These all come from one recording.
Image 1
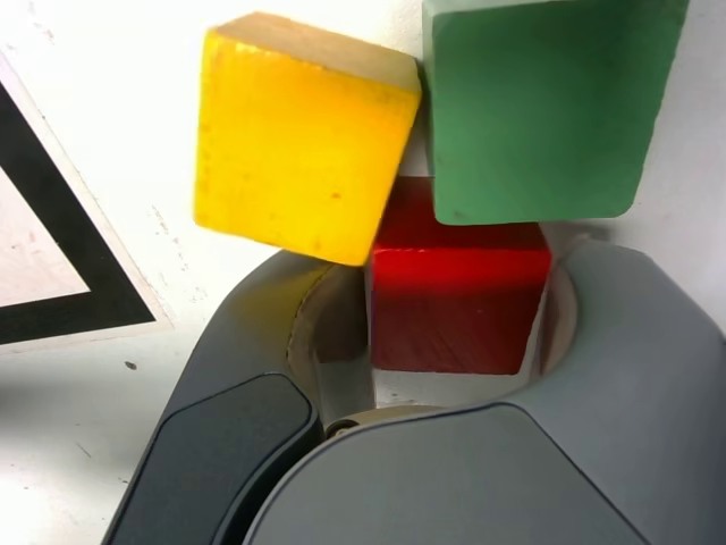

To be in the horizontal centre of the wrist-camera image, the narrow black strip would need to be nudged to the right.
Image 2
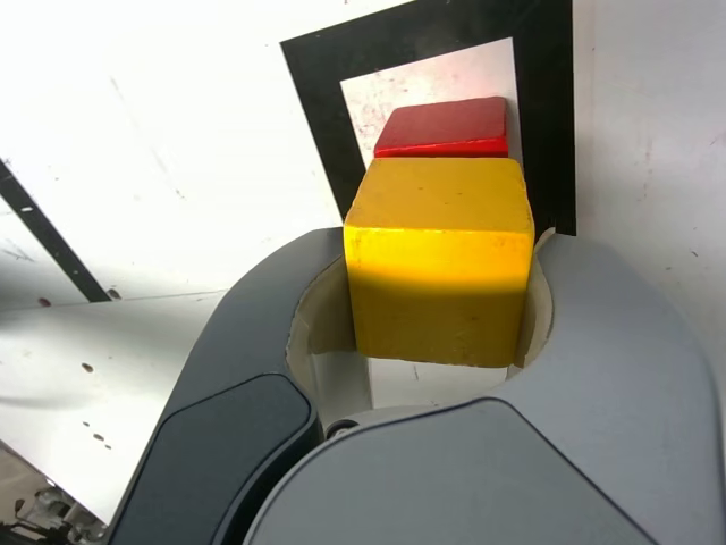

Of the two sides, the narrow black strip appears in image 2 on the left.
